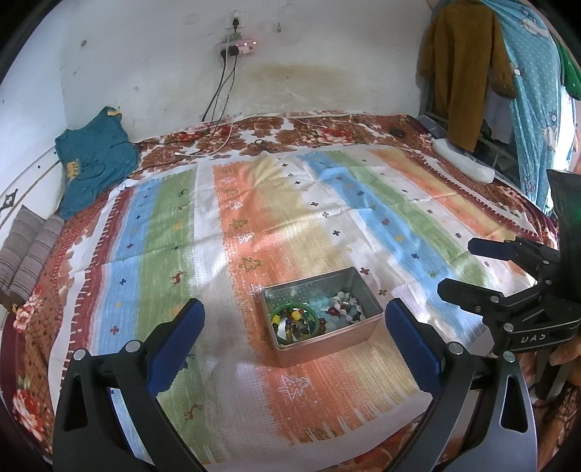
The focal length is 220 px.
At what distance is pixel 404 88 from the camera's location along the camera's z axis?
1.052 metres

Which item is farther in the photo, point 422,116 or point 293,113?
point 422,116

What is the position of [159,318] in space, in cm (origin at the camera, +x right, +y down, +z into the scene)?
(-22.0, 12.8, 30.0)

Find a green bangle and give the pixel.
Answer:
(295, 322)

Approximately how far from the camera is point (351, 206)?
0.549m

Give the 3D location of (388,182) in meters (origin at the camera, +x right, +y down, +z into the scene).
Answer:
(0.311, -0.189, 0.678)

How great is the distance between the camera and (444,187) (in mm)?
705

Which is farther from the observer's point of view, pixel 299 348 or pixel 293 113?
pixel 293 113

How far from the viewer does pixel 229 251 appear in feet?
1.375

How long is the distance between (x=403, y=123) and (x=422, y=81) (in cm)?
44.2

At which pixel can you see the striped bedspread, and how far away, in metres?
(254,203), 0.554 metres

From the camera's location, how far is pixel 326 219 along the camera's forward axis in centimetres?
50.3

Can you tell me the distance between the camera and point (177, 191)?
59.0 centimetres

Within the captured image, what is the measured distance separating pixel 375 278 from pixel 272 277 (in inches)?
7.31

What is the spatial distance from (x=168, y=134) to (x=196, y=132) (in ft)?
0.488

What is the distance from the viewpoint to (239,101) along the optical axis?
0.930 meters

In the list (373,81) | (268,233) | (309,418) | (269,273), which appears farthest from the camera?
(373,81)

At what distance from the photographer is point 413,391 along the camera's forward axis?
0.214 metres

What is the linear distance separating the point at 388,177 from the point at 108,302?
867mm
